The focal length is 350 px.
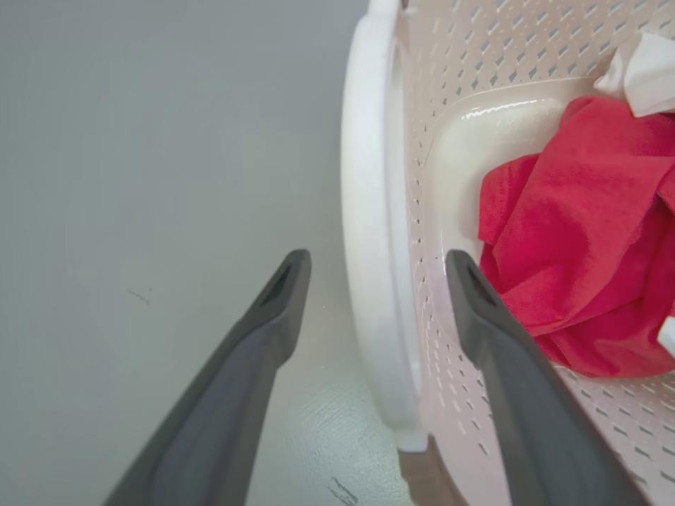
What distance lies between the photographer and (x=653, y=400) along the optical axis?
145 millimetres

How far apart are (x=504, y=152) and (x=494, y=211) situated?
0.130ft

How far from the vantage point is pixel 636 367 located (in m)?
0.148

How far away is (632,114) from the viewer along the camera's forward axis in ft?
0.483

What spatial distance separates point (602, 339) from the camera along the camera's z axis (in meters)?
0.151

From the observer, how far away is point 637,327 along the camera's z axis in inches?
5.52

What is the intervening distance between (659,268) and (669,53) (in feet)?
0.335

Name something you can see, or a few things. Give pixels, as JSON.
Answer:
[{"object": "white handle", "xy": [367, 210]}, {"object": "floor", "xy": [93, 176]}]

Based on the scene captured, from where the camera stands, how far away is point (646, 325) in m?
0.136

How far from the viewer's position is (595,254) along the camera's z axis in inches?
5.17

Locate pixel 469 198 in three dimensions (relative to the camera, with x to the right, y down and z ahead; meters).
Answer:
(0.079, -0.033, 0.199)

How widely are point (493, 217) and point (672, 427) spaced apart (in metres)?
0.122

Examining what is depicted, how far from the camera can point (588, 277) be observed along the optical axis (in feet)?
0.439

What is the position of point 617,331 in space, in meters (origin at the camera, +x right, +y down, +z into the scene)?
(0.130, 0.037, 0.147)

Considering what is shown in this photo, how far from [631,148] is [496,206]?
0.216 feet
